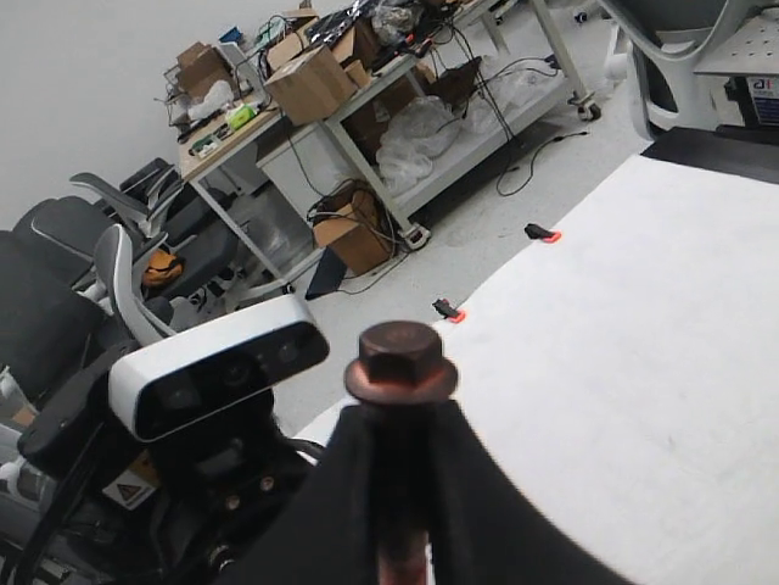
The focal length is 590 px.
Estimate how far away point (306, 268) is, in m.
2.871
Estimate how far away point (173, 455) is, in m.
0.238
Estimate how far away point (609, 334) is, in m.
0.573
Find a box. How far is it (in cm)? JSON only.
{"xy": [312, 85], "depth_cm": 202.1}
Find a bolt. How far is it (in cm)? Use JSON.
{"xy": [402, 366], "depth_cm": 9.6}
